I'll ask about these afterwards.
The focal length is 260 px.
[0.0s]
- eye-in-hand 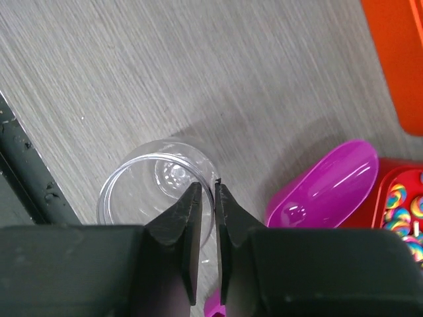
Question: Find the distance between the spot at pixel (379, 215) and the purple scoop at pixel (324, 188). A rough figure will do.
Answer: The real-world distance between the spot at pixel (379, 215) and the purple scoop at pixel (324, 188) is approximately 0.05 metres.

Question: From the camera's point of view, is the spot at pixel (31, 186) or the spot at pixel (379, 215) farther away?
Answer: Of the spot at pixel (379, 215) and the spot at pixel (31, 186), the more remote from the camera is the spot at pixel (31, 186).

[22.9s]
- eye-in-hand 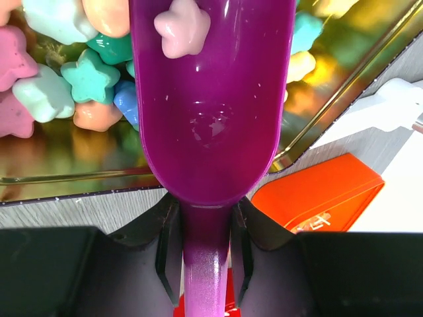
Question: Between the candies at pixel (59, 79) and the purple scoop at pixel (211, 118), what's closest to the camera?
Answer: Weighing the candies at pixel (59, 79) against the purple scoop at pixel (211, 118) for camera distance, the nearer is the candies.

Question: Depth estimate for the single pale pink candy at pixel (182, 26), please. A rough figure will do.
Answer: The range from the camera to the single pale pink candy at pixel (182, 26) is 0.10 metres.

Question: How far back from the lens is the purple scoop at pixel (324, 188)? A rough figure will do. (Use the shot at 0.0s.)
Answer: The photo places the purple scoop at pixel (324, 188) at a depth of 0.23 metres.

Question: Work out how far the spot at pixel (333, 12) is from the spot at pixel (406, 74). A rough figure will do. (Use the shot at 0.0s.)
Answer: The spot at pixel (333, 12) and the spot at pixel (406, 74) are 0.09 metres apart.

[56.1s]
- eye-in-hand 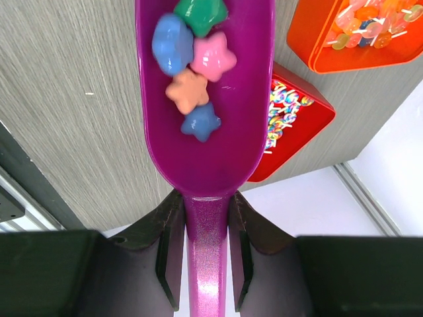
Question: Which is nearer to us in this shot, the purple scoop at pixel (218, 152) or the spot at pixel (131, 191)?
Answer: Of the purple scoop at pixel (218, 152) and the spot at pixel (131, 191), the lower depth value goes to the purple scoop at pixel (218, 152).

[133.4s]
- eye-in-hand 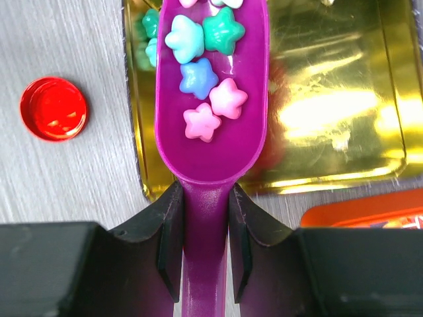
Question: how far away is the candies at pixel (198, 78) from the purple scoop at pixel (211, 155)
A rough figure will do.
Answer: A straight line from the purple scoop at pixel (211, 155) to the candies at pixel (198, 78) would be 0.04 metres long.

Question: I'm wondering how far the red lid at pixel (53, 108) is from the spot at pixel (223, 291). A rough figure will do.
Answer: The straight-line distance between the spot at pixel (223, 291) and the red lid at pixel (53, 108) is 0.25 metres.

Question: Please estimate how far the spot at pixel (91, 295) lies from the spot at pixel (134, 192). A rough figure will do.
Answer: The Euclidean distance from the spot at pixel (91, 295) to the spot at pixel (134, 192) measures 0.26 metres.

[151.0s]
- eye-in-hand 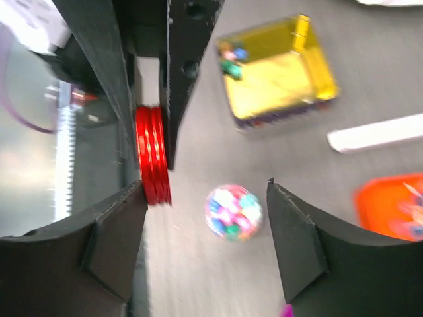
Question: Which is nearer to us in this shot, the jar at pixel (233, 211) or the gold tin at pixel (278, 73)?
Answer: In this photo, of the jar at pixel (233, 211) and the gold tin at pixel (278, 73), the one closer to the camera is the jar.

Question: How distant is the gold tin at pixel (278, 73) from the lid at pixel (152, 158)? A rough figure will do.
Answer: The real-world distance between the lid at pixel (152, 158) and the gold tin at pixel (278, 73) is approximately 0.41 metres.

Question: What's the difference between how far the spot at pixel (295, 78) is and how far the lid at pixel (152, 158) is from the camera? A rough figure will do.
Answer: The depth of the spot at pixel (295, 78) exceeds that of the lid at pixel (152, 158) by 0.34 metres.

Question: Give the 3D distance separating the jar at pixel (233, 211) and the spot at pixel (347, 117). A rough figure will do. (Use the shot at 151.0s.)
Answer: As the crow flies, the jar at pixel (233, 211) to the spot at pixel (347, 117) is 0.26 metres.

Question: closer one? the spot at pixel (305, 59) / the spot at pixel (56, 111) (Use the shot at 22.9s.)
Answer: When the spot at pixel (305, 59) and the spot at pixel (56, 111) are compared by distance to the camera, the closer is the spot at pixel (56, 111).

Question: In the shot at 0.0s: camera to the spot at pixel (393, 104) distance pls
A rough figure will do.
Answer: The spot at pixel (393, 104) has a depth from the camera of 0.25 metres.

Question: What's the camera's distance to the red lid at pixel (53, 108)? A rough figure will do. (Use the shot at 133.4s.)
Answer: The estimated depth of the red lid at pixel (53, 108) from the camera is 0.27 metres.

